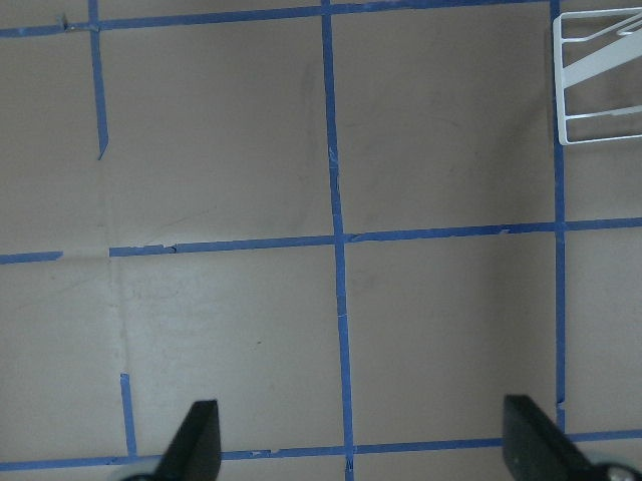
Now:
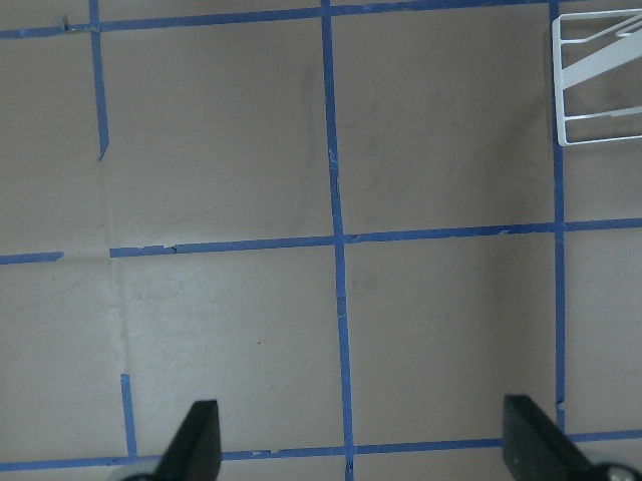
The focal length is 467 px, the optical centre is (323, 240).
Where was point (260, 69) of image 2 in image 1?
[260, 68]
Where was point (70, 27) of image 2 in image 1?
[69, 26]
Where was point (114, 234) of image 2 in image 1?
[114, 234]
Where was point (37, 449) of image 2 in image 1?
[37, 449]
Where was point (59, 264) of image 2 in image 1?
[59, 263]
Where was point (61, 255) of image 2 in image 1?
[61, 254]
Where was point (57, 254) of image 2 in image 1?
[57, 253]
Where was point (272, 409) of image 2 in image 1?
[272, 409]
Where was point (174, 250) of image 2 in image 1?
[173, 249]
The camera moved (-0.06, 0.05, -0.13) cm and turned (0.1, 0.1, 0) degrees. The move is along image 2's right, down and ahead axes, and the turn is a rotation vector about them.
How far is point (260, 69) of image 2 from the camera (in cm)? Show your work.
Match in image 1: (260, 68)
Lens distortion: small
With the camera's turn undone = (260, 68) rotated by (-0.1, -0.1, 0) degrees = (259, 69)
Parallax in x = 259 − 260 = -1 px, too small to triangulate
Depth ≈ 49.1 cm
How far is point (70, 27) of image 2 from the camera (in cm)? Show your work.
Match in image 1: (69, 26)
Lens distortion: small
With the camera's turn undone = (69, 26) rotated by (-0.1, -0.1, 0) degrees = (68, 27)
Parallax in x = 68 − 70 = -2 px, too small to triangulate
Depth ≈ 48.8 cm
